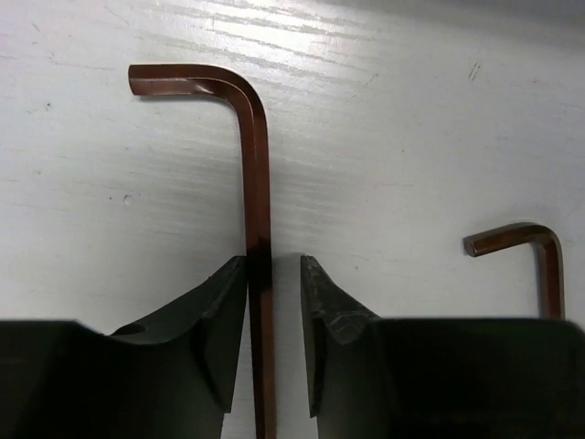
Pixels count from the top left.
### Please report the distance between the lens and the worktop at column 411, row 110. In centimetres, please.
13.8 centimetres

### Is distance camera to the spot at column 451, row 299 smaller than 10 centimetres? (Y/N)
N

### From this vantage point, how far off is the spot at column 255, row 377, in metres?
0.166 metres

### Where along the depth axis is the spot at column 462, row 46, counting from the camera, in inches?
5.2 inches

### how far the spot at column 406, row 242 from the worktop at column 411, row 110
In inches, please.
2.1 inches

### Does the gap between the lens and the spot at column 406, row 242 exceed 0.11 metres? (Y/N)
Y

